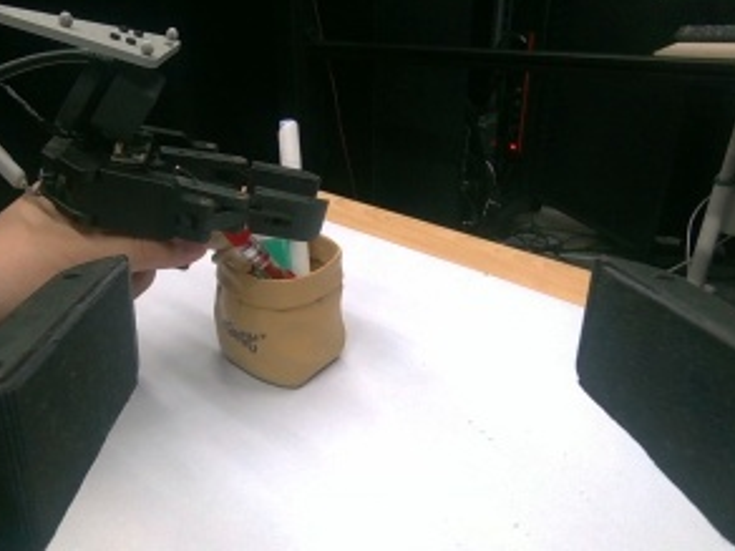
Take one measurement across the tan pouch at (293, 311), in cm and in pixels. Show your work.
Actual size ~ 7.9 cm
Endpoints: (215, 315), (340, 310)
Size in pixels = sqrt((340 - 215)**2 + (315 - 310)**2) = 125 px
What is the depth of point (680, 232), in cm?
166.4
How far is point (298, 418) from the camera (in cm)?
31.2
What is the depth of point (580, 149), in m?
1.861
